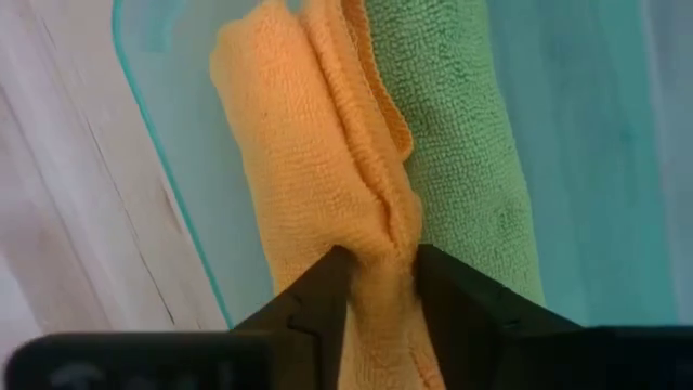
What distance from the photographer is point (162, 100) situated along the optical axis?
15.2 cm

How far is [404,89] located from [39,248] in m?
0.181

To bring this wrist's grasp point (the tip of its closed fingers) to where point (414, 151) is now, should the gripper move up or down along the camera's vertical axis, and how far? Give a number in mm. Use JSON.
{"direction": "up", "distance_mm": 32}

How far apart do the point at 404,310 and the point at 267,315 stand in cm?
4.7

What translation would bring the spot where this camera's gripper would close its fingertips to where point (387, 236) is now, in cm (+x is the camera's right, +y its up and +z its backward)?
(0.0, 0.8, 1.4)

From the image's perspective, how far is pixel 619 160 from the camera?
14.5 centimetres

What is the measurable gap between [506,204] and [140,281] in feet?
0.530

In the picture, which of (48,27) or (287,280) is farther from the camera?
(48,27)

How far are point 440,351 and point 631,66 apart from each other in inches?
5.48

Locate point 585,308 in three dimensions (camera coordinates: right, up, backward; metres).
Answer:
(0.107, -0.051, -0.157)

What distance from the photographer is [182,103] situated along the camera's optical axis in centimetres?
15.2

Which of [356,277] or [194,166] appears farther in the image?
[194,166]

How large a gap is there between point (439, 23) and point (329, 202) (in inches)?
2.30

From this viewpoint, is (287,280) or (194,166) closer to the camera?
(287,280)

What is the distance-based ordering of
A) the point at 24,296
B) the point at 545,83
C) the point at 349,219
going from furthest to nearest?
the point at 24,296, the point at 545,83, the point at 349,219

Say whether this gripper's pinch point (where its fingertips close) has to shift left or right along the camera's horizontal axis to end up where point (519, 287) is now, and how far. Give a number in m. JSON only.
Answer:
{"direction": "right", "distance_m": 0.045}

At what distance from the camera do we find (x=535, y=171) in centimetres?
14.8

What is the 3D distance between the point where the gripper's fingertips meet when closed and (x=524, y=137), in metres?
0.086

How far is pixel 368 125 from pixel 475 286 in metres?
0.049

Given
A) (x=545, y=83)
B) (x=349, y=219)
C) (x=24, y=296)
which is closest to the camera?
(x=349, y=219)

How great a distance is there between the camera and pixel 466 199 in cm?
10.7

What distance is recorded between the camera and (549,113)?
144 mm

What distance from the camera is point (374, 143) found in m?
0.096

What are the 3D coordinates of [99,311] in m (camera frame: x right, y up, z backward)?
(-0.119, -0.055, -0.167)

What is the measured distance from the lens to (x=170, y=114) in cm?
15.2

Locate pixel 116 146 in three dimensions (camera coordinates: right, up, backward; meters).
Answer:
(-0.103, 0.022, -0.155)

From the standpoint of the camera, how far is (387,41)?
9.8 cm
